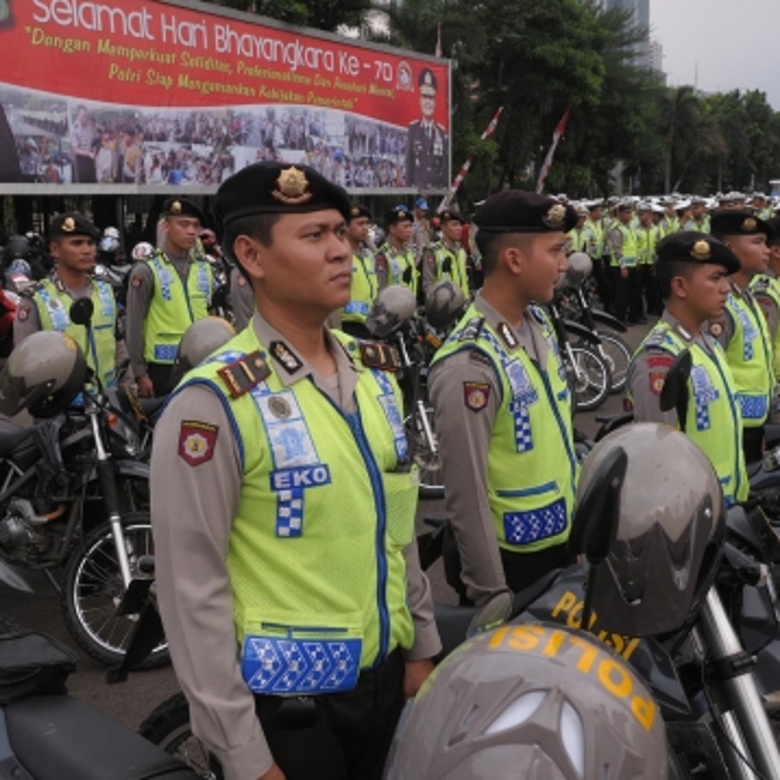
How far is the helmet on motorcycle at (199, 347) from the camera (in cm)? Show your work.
Edges: (171, 382), (234, 328)
Physical size ≈ 37.9 cm
Size in pixels = √((234 − 171)² + (382 − 328)²) = 83 px
Focal length ≈ 1040 px
Depth = focal length × physical size / size in pixels = 1040 × 37.9 / 83 = 474.9 cm
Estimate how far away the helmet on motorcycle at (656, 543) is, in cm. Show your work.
Edges: (646, 422), (646, 637)
Physical size ≈ 36.5 cm
Size in pixels = 637 − 422 = 215 px
Depth = focal length × physical size / size in pixels = 1040 × 36.5 / 215 = 176.6 cm
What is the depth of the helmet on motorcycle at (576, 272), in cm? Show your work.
Edges: (575, 252), (575, 288)
Physical size ≈ 36.6 cm
Size in pixels = 288 − 252 = 36 px
Depth = focal length × physical size / size in pixels = 1040 × 36.6 / 36 = 1057.3 cm
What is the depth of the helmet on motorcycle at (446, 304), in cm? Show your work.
Edges: (458, 286), (429, 324)
Physical size ≈ 35.6 cm
Size in pixels = √((458 − 429)² + (324 − 286)²) = 48 px
Depth = focal length × physical size / size in pixels = 1040 × 35.6 / 48 = 771.3 cm
